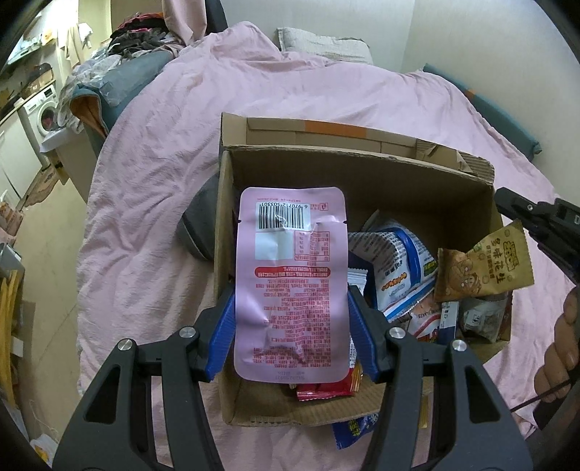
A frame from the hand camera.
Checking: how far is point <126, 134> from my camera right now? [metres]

0.253

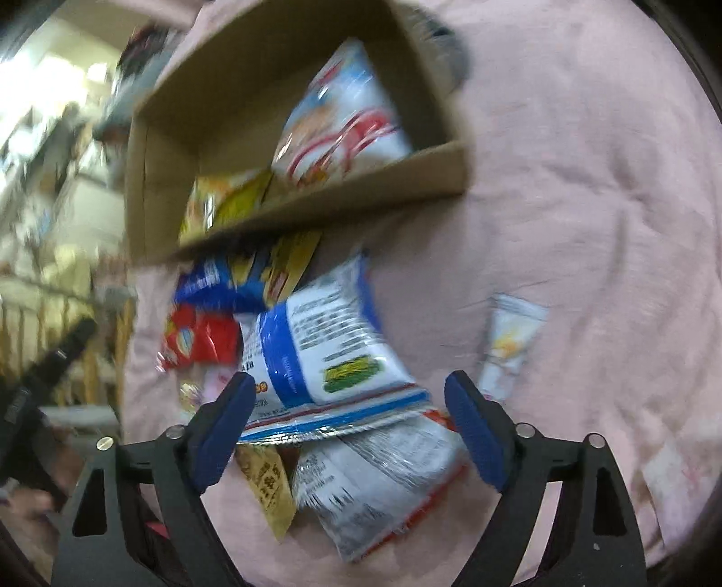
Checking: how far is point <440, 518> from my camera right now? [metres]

0.111

